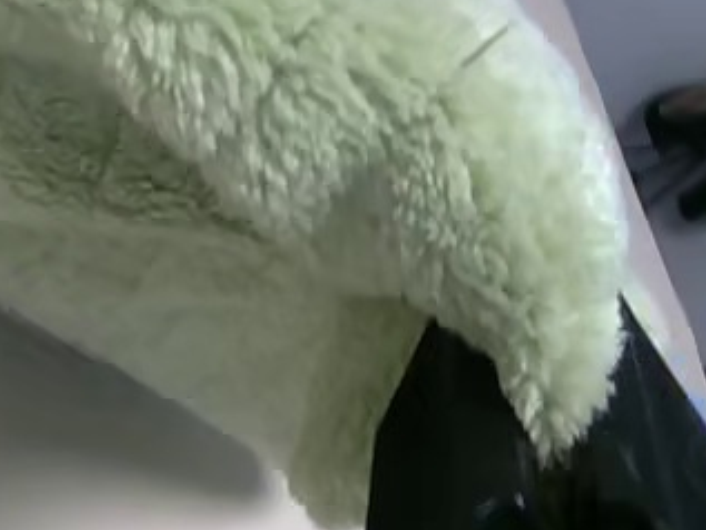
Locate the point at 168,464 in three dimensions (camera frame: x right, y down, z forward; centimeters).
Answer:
(-4.8, 5.2, 24.2)

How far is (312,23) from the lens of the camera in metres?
0.087

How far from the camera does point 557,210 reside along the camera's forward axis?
0.086 meters

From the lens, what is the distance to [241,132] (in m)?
0.088

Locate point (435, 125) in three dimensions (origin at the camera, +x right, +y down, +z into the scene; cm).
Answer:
(0.8, -1.4, 8.5)

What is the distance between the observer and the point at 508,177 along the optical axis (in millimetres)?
85

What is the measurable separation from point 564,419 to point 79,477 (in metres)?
0.161

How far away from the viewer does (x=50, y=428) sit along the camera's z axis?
216mm

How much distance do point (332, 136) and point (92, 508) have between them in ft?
0.521

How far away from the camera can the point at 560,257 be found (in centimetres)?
8.6

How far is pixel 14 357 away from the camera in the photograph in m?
0.215

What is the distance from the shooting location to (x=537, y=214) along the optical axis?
0.085m

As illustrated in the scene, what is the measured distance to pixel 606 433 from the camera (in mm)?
83

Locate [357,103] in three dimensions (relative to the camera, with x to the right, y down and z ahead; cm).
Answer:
(0.1, -1.6, 8.6)
